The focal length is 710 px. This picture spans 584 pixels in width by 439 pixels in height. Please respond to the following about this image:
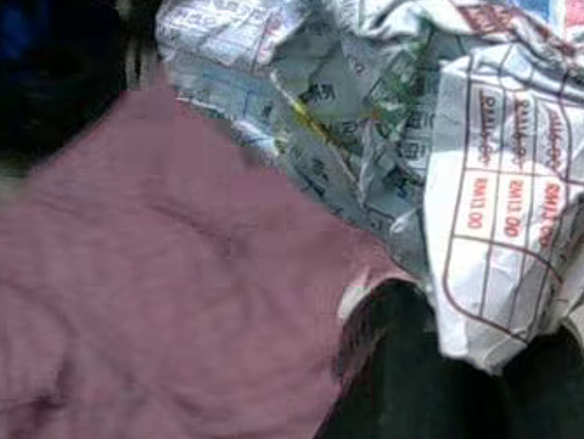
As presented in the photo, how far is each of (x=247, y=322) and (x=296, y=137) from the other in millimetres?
462

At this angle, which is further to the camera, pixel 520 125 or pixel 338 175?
pixel 338 175

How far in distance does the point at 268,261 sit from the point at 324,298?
64 mm

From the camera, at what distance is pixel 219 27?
9.5 cm

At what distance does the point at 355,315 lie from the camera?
84mm

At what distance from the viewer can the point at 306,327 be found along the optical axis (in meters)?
0.54

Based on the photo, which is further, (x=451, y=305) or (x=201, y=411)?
(x=201, y=411)

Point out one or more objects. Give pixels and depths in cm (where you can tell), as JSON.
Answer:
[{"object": "purple blanket", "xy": [67, 348]}, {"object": "crumpled printed paper", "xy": [486, 137], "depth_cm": 7.0}]

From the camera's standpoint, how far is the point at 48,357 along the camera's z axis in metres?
0.52

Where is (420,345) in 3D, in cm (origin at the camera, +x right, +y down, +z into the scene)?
(1.2, 1.2, 6.5)

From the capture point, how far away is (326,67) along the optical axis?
87 mm

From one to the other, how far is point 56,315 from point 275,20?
509mm

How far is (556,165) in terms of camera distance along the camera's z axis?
0.223 ft

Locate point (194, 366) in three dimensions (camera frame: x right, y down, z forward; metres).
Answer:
(-0.068, 0.105, 0.515)

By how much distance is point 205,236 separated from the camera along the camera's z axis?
635 millimetres

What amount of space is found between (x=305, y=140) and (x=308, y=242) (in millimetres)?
524

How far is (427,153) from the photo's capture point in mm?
79

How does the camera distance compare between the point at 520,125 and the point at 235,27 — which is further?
the point at 235,27
